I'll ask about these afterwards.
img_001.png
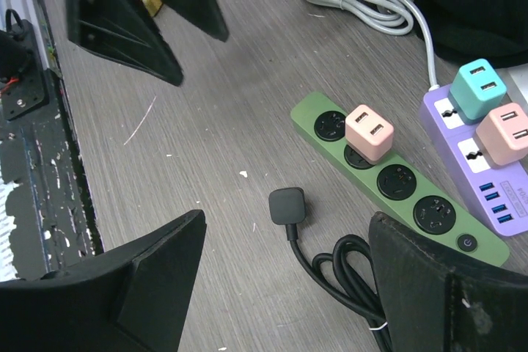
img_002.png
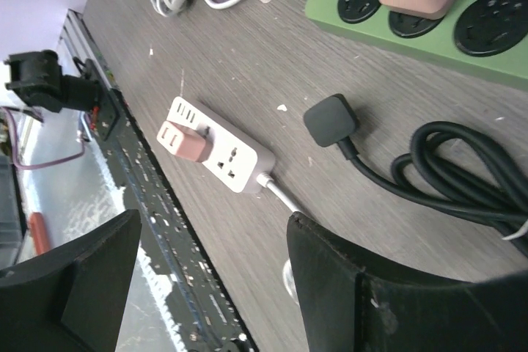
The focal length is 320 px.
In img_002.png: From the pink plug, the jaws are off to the right as seen in the photo.
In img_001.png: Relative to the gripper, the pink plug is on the right.
